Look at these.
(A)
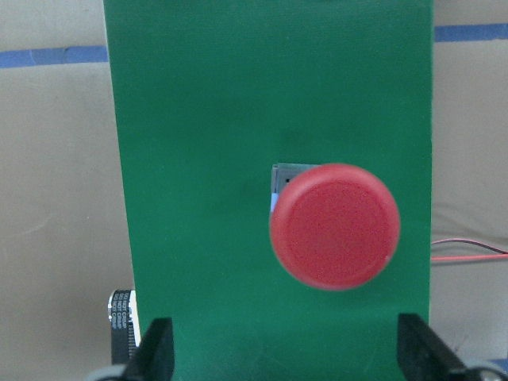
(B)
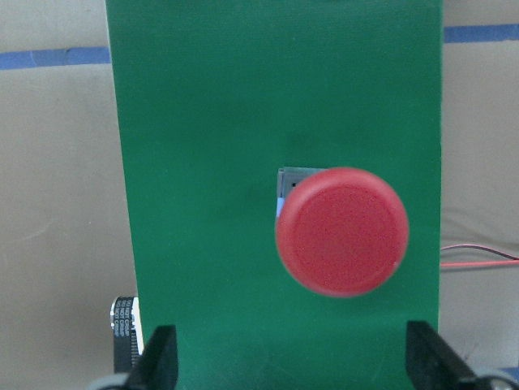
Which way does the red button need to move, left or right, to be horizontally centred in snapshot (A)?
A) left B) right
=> A
